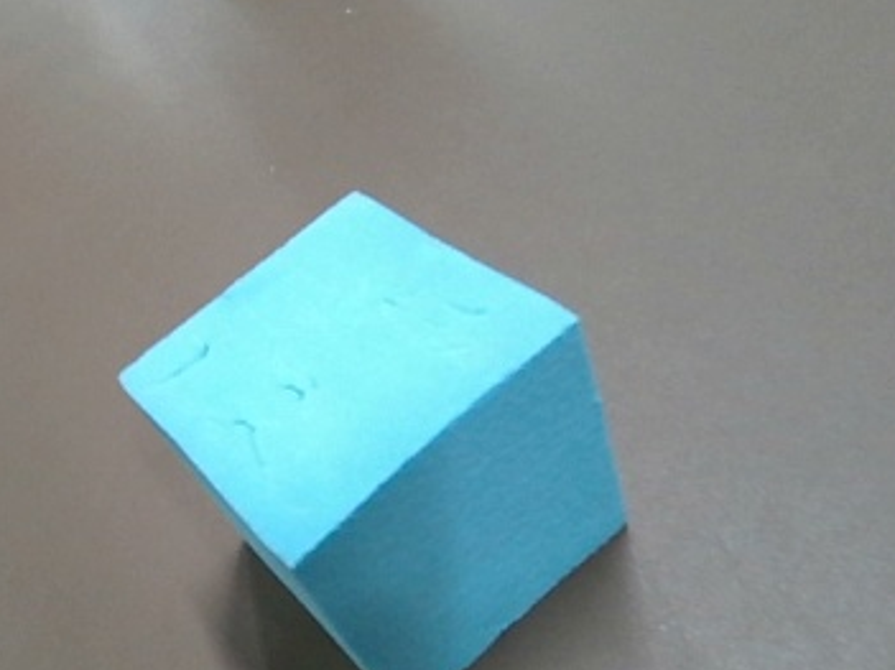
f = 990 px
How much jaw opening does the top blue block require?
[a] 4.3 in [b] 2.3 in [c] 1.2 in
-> b
